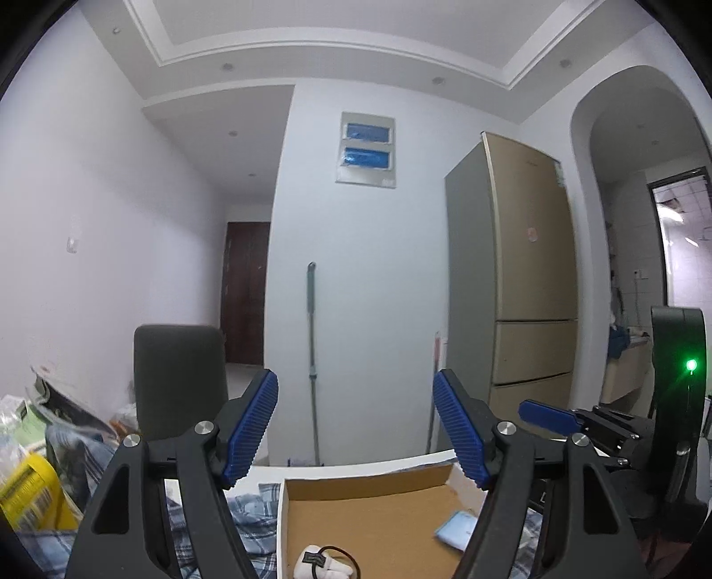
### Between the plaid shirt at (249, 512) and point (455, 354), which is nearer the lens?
plaid shirt at (249, 512)

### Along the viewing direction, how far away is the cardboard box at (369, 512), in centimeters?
27

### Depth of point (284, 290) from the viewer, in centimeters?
133

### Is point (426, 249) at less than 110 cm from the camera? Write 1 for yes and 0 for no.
0

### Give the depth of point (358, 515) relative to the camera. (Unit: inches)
10

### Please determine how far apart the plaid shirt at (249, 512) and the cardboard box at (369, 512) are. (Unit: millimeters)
149

